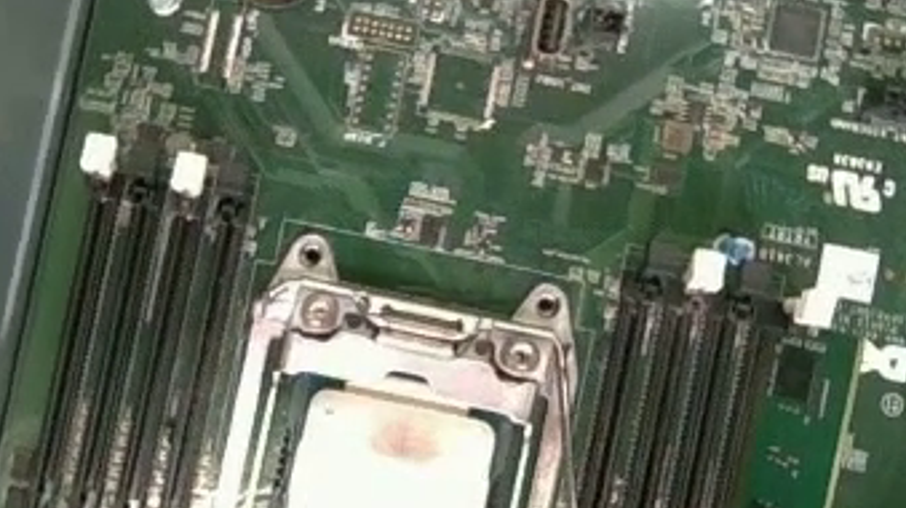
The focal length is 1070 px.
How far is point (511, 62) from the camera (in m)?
0.248
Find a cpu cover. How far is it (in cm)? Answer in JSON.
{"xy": [396, 335], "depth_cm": 24.0}
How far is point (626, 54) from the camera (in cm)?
24.7
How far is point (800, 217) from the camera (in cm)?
24.4
